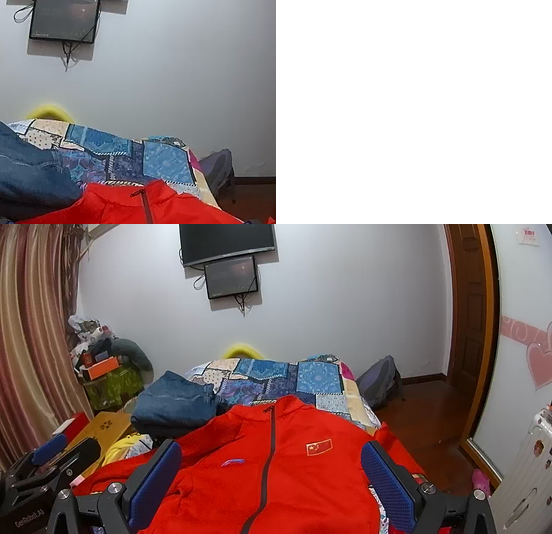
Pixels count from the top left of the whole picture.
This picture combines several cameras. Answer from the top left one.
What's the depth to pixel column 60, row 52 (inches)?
about 59.3 inches
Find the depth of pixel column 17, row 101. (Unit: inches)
about 58.9 inches
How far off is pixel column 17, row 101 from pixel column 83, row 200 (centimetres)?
about 124.3 centimetres
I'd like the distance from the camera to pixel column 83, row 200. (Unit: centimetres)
about 45.3 centimetres
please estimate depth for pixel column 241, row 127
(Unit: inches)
about 78.6 inches
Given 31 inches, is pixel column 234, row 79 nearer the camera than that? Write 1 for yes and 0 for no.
0
